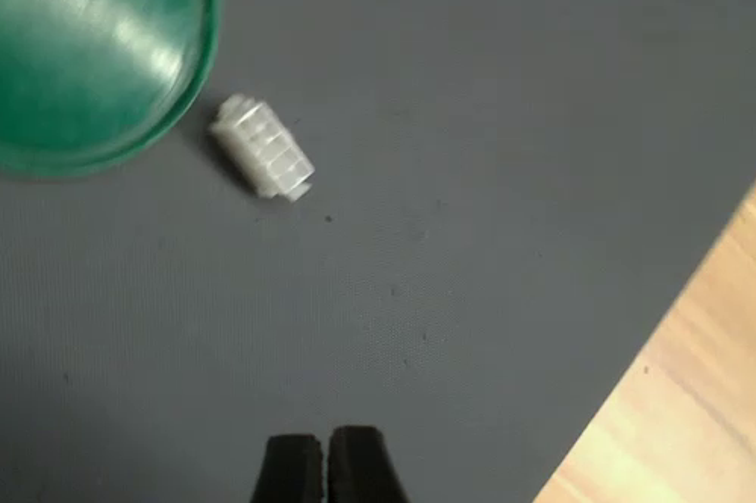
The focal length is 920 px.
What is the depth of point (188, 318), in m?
0.248
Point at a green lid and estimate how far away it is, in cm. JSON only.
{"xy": [38, 20], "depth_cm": 22.9}
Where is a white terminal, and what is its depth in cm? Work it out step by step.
Pixel: (264, 149)
Endpoints: (226, 100), (299, 197)
Apparent size = √((299 − 226)² + (197 − 100)²) = 121 px
True size ≈ 3.2 cm
Depth = focal length × true size / apparent size = 920 × 3.2 / 121 = 24.3 cm
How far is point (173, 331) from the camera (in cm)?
24.8
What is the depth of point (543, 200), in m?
0.274
